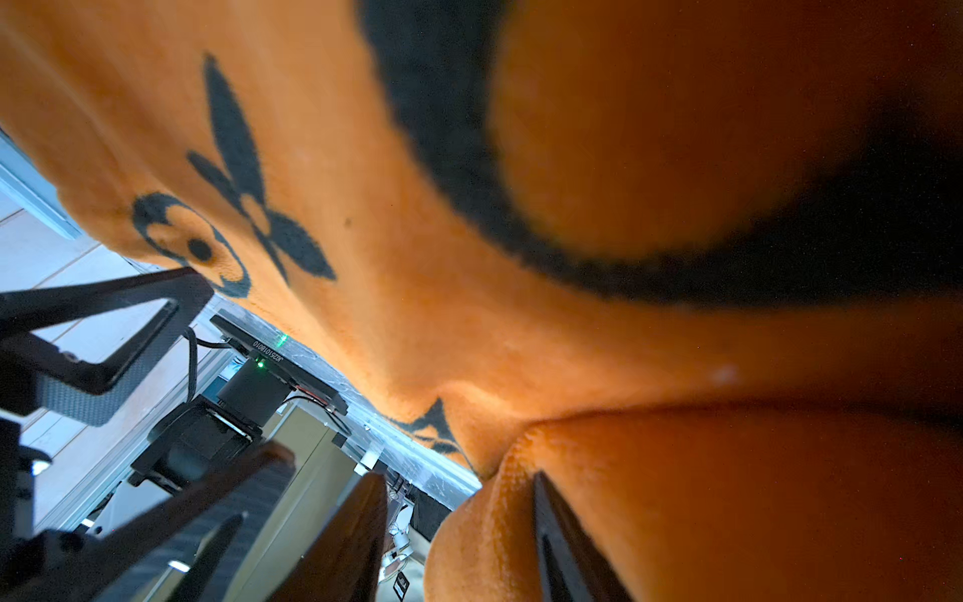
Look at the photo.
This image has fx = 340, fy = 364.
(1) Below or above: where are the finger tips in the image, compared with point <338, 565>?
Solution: above
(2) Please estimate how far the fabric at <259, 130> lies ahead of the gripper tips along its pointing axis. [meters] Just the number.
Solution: 0.011
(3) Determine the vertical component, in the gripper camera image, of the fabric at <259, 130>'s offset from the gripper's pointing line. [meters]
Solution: up by 0.086
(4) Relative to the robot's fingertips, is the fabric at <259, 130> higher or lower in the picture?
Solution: higher
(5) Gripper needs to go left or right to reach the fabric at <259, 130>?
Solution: left
